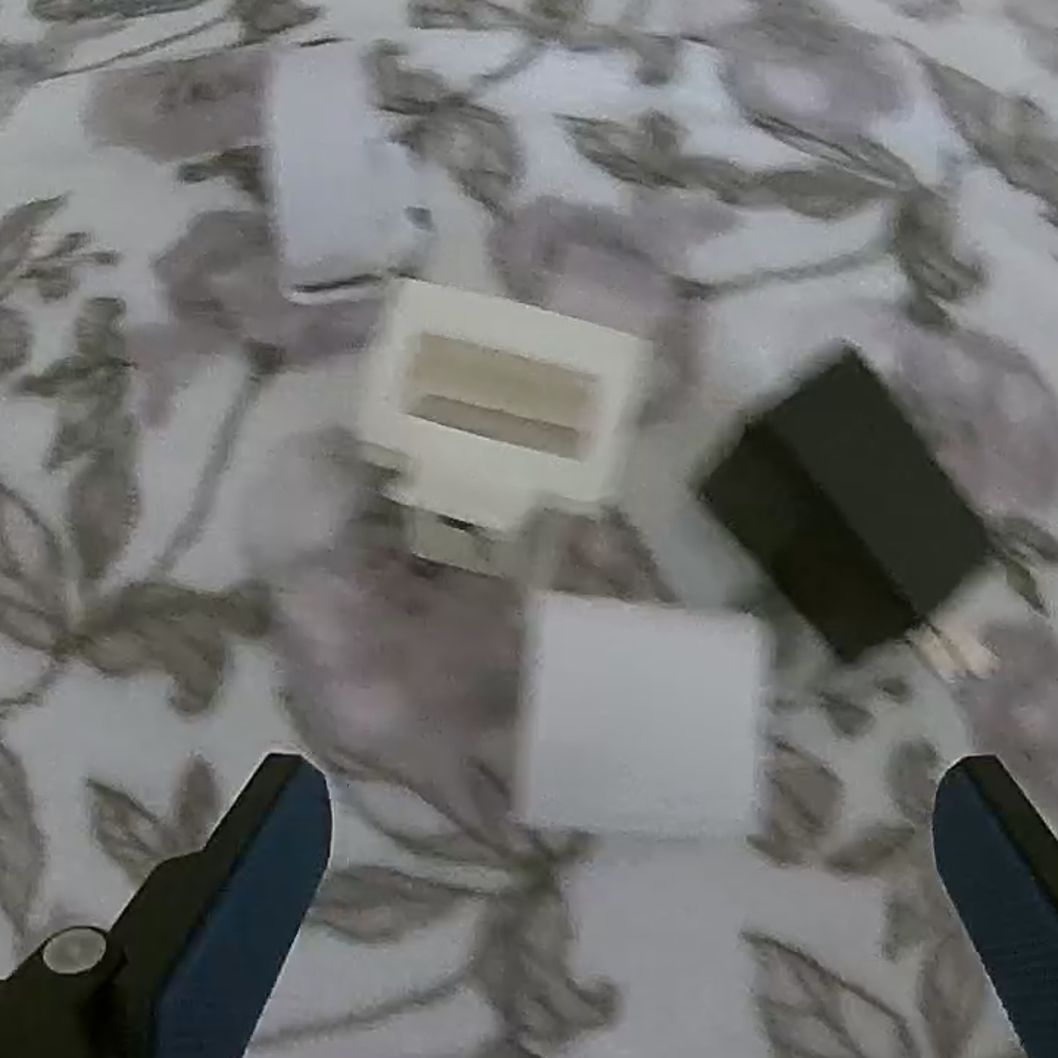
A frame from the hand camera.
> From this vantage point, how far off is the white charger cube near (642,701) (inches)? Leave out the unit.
6.0
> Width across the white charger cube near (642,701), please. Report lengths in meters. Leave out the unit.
0.042
